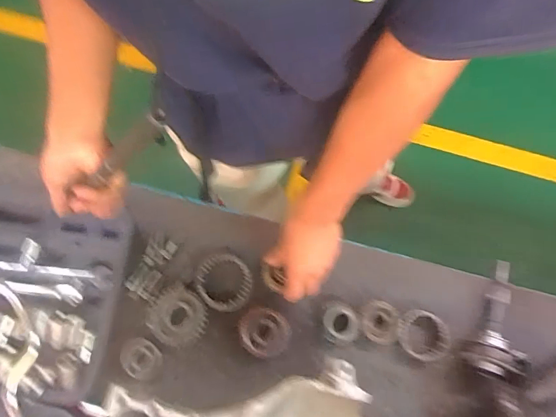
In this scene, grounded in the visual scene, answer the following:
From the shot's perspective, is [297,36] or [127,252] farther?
[127,252]

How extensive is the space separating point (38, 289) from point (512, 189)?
1.525m

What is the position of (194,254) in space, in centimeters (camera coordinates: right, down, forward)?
(-12.7, 7.0, 57.6)

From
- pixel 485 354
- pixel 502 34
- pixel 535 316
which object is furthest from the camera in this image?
pixel 535 316

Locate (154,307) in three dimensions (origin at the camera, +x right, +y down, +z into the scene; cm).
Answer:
(-18.1, 14.5, 55.2)

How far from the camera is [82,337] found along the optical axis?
527 mm

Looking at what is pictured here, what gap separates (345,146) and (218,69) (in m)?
0.146

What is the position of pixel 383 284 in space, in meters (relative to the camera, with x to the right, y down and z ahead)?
(0.178, 0.128, 0.636)

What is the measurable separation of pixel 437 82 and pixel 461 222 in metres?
1.252

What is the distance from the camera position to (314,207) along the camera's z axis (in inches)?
18.13

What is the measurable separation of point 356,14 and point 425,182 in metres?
1.292

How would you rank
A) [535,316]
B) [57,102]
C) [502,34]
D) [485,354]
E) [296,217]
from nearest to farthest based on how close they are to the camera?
[502,34], [57,102], [296,217], [485,354], [535,316]

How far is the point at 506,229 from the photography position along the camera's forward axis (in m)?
1.375

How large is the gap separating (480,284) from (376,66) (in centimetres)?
41.8

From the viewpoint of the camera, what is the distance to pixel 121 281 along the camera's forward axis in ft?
1.846

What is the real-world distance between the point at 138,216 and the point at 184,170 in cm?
10.8

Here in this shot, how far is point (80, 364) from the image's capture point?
52.2 centimetres

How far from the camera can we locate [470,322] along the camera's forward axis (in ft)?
1.865

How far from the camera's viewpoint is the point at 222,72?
14.45 inches

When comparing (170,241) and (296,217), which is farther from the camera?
(170,241)

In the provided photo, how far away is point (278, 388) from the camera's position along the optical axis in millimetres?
432

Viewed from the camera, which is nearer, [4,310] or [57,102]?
[57,102]

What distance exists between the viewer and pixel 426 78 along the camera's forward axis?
0.978 ft
